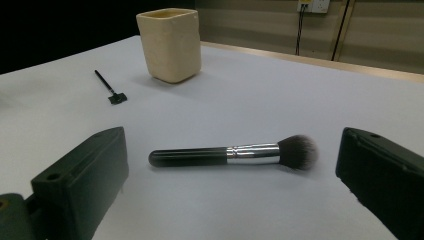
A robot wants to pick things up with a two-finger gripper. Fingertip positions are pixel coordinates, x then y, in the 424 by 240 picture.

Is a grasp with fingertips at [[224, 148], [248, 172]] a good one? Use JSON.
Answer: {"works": true}

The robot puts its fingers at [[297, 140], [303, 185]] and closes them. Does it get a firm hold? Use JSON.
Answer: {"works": false, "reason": "off_balance"}

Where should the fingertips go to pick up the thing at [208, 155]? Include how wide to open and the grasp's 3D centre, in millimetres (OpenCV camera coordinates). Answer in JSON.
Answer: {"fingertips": [[248, 181], [250, 138]], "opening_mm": 61, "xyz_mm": [39, 38, 219]}

